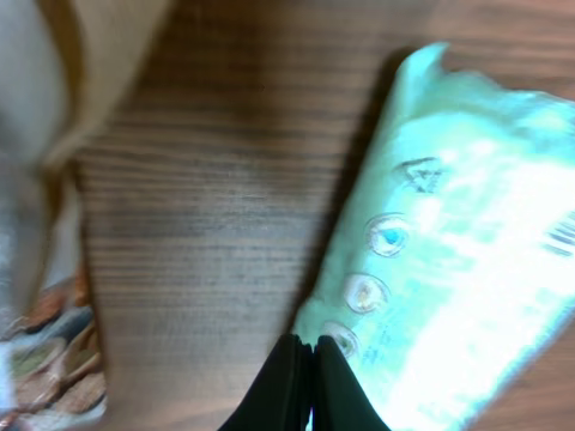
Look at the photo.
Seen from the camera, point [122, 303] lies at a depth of 13.5cm.
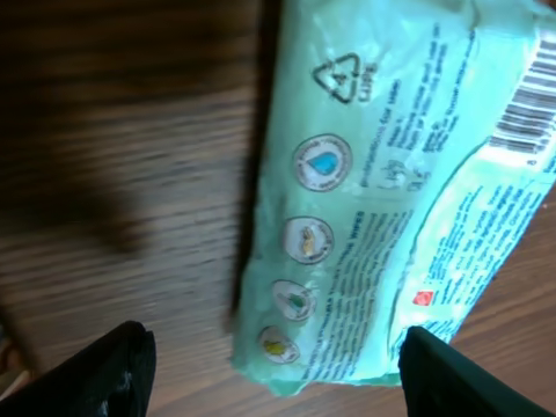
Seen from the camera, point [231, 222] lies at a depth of 10.8cm.
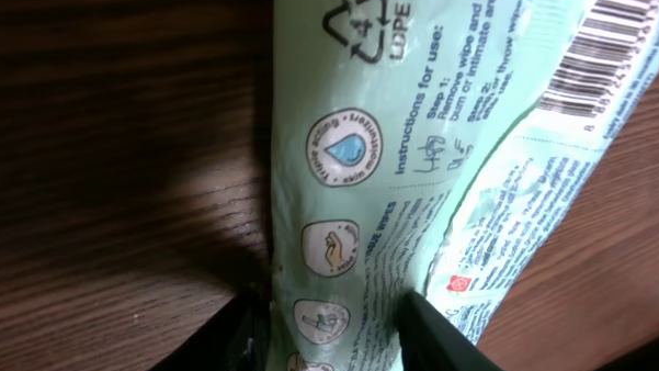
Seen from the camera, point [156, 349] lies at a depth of 10.0cm.
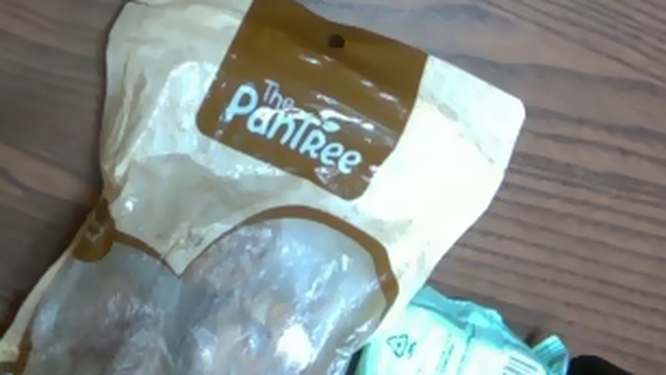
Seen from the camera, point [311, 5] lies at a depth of 27.7cm.
